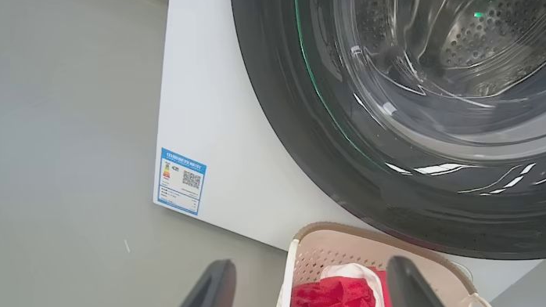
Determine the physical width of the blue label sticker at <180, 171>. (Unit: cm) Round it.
The blue label sticker at <180, 171> is approximately 7cm in width.

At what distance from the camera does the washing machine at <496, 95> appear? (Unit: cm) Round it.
From where the picture was taken, the washing machine at <496, 95> is about 45cm away.

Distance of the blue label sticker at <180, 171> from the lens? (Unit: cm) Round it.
The estimated depth of the blue label sticker at <180, 171> from the camera is 56cm.

